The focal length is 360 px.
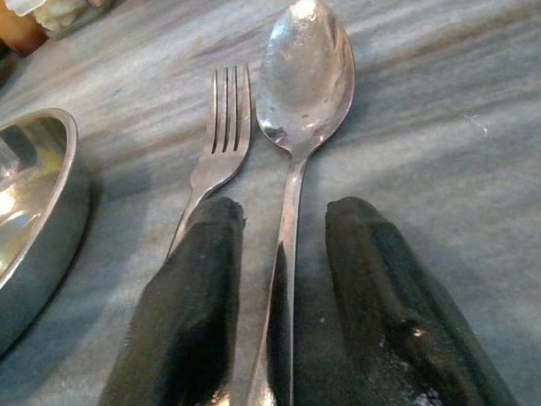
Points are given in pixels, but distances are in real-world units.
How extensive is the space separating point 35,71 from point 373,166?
1.146ft

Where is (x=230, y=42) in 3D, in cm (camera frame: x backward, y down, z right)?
(-17.9, -8.2, -2.1)

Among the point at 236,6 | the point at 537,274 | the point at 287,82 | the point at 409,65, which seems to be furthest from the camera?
the point at 236,6

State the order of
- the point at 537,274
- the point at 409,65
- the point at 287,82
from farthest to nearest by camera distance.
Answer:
the point at 287,82
the point at 409,65
the point at 537,274

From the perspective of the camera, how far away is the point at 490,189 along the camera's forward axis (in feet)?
0.28

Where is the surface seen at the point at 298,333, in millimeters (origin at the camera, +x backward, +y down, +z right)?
(-83, 30, 6)

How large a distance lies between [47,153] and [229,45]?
10.4 centimetres

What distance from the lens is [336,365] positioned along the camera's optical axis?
0.253 feet

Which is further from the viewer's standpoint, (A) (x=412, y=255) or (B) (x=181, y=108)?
(B) (x=181, y=108)

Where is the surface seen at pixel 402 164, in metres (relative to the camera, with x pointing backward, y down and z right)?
(-0.099, -0.011, 0.037)

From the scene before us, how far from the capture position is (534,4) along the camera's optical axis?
0.363ft

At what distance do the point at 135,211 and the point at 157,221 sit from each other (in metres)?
0.01

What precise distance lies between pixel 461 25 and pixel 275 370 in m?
0.12

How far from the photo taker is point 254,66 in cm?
15.2

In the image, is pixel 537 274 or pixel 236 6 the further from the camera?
pixel 236 6

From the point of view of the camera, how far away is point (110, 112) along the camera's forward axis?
200mm

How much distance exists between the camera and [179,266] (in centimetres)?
7.1

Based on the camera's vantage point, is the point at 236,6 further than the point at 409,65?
Yes

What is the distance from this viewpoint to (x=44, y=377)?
0.11 m

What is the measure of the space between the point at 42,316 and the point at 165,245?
5.3 centimetres

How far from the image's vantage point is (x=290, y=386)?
0.08m

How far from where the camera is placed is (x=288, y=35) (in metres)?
0.16

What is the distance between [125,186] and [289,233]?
0.283 feet
